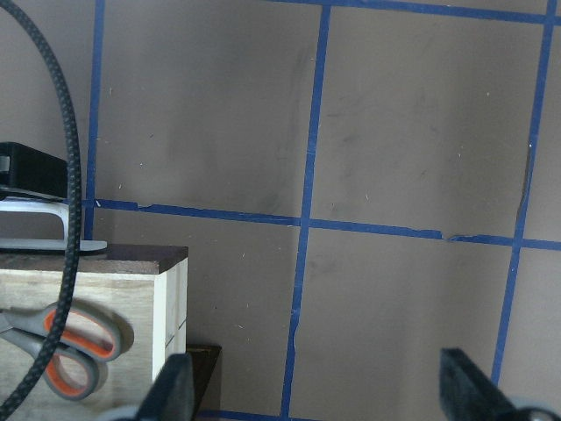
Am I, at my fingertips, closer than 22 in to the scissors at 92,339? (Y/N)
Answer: Y.
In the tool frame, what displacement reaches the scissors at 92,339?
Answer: 6.3 in left; 2.3 in down; 5.9 in forward.
